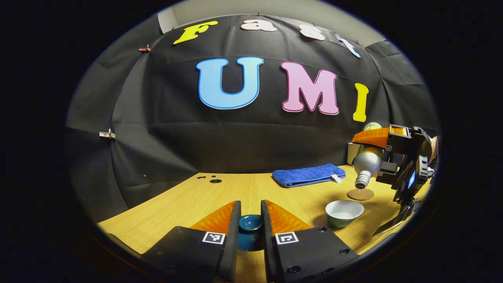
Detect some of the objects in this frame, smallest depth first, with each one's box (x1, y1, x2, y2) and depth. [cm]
blue towel: [272, 164, 346, 187], 47.8 cm
blue letter: [196, 57, 264, 109], 52.1 cm
pink letter: [281, 62, 339, 115], 54.0 cm

